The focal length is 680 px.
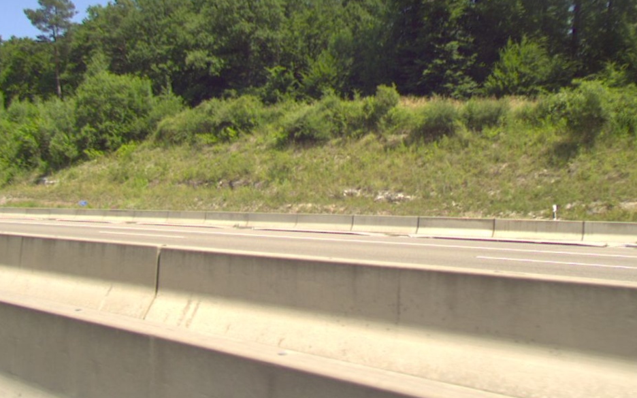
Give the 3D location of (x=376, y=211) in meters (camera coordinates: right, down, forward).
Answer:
(3.05, 0.61, 36.15)

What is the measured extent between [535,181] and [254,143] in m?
25.0

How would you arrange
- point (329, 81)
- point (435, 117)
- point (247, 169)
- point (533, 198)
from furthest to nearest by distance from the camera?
1. point (329, 81)
2. point (247, 169)
3. point (435, 117)
4. point (533, 198)

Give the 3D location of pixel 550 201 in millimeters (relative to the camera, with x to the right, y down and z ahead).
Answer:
(10473, 75, 30841)

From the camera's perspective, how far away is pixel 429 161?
125 feet

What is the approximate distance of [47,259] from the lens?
843 cm

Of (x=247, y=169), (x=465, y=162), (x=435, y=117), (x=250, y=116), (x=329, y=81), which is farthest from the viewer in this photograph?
(x=329, y=81)

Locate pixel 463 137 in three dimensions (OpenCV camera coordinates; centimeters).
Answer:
(811, -335, 3823)

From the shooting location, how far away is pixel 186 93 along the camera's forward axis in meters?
76.9

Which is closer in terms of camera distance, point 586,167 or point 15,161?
point 586,167

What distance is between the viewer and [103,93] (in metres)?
64.4

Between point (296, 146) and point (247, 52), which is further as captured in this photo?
point (247, 52)

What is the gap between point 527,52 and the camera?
50.9 m

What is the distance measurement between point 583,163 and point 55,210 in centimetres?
4160

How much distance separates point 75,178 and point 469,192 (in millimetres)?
40606

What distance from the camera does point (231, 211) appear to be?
42.8 metres

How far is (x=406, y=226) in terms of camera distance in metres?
30.1

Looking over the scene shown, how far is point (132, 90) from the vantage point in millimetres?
63886

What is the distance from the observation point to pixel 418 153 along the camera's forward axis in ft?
129

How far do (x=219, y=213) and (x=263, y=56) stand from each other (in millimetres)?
31731

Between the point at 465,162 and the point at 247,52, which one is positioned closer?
the point at 465,162

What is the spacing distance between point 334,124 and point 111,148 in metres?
26.5

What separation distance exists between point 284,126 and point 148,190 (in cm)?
1218
